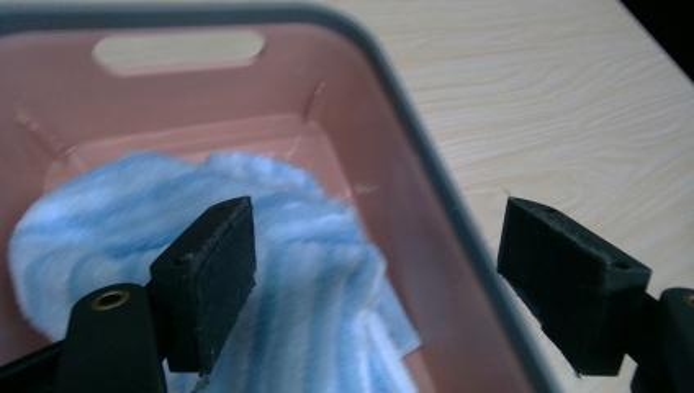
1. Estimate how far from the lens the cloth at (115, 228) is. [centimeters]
Approximately 16.5 cm.
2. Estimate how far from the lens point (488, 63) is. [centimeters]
Approximately 37.7 cm.
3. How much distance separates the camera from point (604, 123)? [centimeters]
Approximately 39.1 cm.
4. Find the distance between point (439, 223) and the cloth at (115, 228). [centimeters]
Approximately 15.6 cm.
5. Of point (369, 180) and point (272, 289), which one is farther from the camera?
Point (369, 180).
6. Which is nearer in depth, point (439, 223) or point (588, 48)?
Point (439, 223).
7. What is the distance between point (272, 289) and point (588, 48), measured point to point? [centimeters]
Approximately 52.0 cm.
